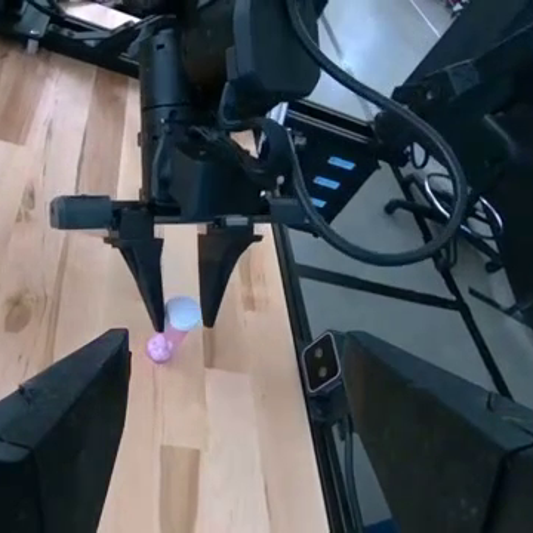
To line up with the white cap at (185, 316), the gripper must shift left.
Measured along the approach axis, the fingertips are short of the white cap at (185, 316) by 22.8 cm.
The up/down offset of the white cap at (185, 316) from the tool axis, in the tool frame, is 9.9 cm down.
